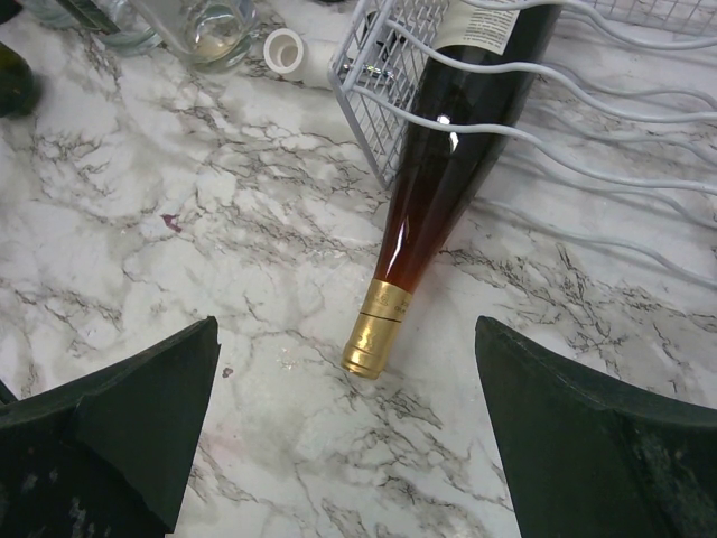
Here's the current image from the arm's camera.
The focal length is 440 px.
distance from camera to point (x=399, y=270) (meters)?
~0.286 m.
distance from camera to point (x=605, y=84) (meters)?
~0.334 m.
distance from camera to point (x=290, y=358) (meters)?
~0.341 m.
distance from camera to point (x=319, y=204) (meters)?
~0.365 m.
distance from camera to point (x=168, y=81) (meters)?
~0.433 m.
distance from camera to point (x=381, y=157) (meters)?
~0.362 m.
